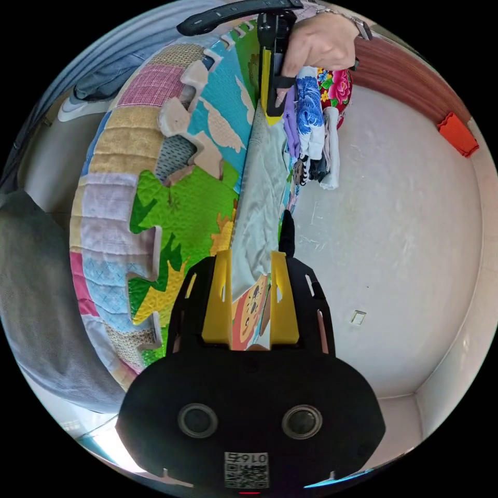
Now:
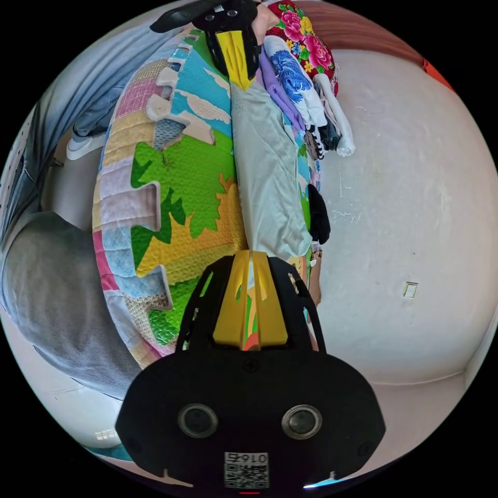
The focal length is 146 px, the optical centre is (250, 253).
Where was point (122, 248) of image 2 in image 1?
[109, 284]
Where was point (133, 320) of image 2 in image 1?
[111, 344]
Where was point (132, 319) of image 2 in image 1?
[111, 344]
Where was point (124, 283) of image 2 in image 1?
[109, 317]
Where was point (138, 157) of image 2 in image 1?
[140, 194]
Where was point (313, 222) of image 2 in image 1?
[281, 245]
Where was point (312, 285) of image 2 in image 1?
[268, 300]
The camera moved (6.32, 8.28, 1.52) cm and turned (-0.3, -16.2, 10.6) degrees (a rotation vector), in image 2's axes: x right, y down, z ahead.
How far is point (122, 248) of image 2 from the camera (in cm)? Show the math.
Same point in image 1: (109, 284)
Lens distortion: too large to triangulate
Depth by eye ≈ 18.0 cm
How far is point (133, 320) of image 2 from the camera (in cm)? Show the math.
Same point in image 1: (111, 344)
Lens distortion: too large to triangulate
Depth by eye ≈ 22.4 cm
